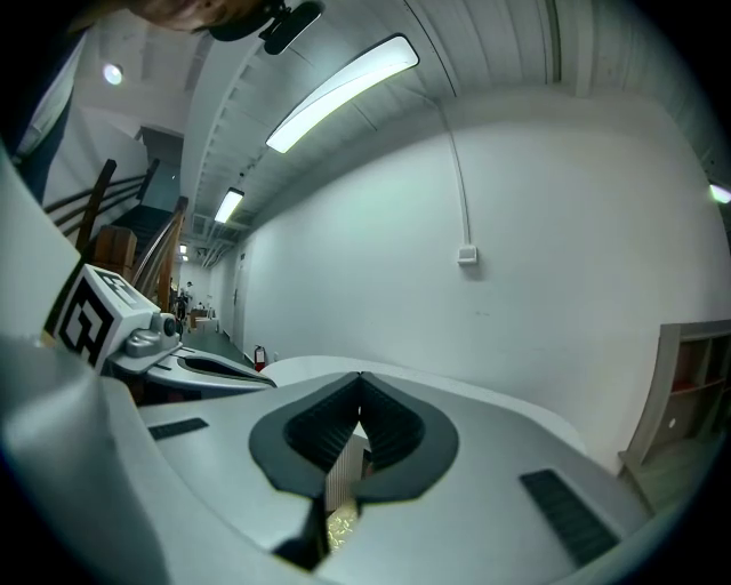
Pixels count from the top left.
The spot at (327, 221) and the spot at (372, 191): which of them is farther from the lens? spot at (327, 221)
The spot at (447, 365) and the spot at (250, 336): which of them is farther from the lens? spot at (250, 336)
The spot at (263, 144) and the spot at (223, 193): which of them is farther from the lens? spot at (223, 193)
